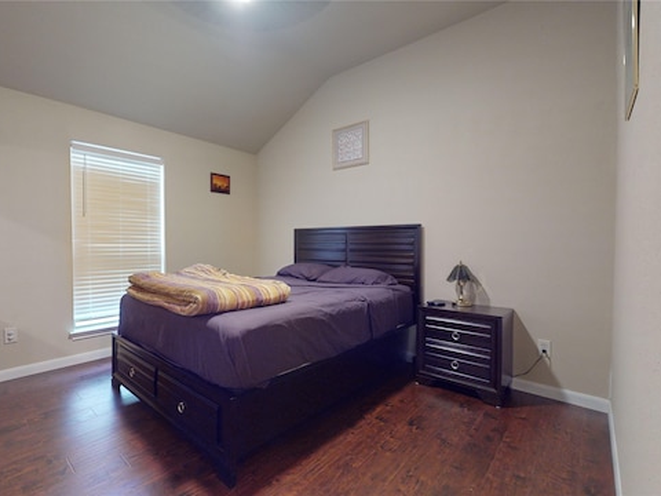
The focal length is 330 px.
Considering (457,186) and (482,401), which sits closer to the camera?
(482,401)

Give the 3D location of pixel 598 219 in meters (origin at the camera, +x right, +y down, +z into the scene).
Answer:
(1.73, -0.18, 2.40)

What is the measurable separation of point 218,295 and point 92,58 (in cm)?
235

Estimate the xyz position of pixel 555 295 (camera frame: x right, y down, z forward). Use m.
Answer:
(1.56, 0.34, 2.55)

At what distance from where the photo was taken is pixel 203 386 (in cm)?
161

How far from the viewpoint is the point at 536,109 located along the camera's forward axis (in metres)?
2.61

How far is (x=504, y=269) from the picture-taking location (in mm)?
2736

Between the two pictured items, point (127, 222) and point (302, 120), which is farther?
point (302, 120)

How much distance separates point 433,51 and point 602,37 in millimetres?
1163

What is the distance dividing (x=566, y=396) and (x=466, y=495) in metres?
1.42

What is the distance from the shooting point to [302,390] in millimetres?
1895

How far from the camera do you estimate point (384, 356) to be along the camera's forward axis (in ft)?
9.05

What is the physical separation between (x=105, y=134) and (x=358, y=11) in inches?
99.9

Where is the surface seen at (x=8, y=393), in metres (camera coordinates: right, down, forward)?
(-2.37, 1.07, 2.21)

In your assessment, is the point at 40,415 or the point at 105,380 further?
the point at 105,380

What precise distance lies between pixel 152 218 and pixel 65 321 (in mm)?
1286

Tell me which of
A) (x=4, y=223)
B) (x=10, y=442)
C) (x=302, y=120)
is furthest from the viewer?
(x=302, y=120)

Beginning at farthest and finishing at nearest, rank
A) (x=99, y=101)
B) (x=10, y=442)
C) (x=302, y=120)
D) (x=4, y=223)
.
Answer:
1. (x=302, y=120)
2. (x=99, y=101)
3. (x=4, y=223)
4. (x=10, y=442)

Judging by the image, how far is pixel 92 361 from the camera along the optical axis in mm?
2900

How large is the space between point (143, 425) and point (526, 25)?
3818mm

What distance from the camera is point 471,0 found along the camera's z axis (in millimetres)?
2700

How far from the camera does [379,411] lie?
7.43 feet

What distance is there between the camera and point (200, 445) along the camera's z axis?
5.33 feet
